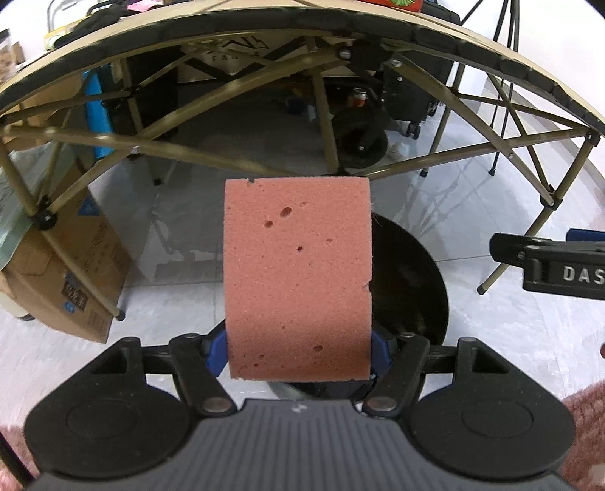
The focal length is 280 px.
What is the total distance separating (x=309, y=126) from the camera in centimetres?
98.3

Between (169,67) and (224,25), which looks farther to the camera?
(169,67)

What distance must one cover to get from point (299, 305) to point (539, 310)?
81.5cm

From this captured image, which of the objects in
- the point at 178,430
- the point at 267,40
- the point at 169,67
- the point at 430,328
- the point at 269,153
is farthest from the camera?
the point at 269,153

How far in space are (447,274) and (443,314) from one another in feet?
1.393

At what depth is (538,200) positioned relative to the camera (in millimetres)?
861

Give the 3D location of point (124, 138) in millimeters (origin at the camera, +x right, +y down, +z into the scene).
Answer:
(-162, -106, 208)

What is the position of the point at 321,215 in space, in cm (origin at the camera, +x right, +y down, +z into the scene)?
(0.9, -1.7, 12.4)

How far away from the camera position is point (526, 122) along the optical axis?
4.719 feet

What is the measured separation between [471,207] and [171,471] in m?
0.963

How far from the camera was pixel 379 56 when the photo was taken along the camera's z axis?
17.7 centimetres

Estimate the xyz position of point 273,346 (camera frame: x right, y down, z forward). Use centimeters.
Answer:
(-1.2, 4.2, 12.2)

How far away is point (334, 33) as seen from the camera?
0.111 meters

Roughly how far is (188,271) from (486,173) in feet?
3.612

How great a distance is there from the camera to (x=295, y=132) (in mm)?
948

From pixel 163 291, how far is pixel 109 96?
44.5 cm

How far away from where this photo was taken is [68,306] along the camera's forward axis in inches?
14.31

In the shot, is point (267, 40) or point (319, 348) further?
point (267, 40)

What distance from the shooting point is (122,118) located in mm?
701

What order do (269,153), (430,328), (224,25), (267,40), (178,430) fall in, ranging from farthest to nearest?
(269,153) → (267,40) → (430,328) → (224,25) → (178,430)

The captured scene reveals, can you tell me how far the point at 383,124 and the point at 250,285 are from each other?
73.0cm

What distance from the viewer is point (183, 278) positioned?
1.923 feet

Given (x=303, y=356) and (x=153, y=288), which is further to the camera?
(x=153, y=288)
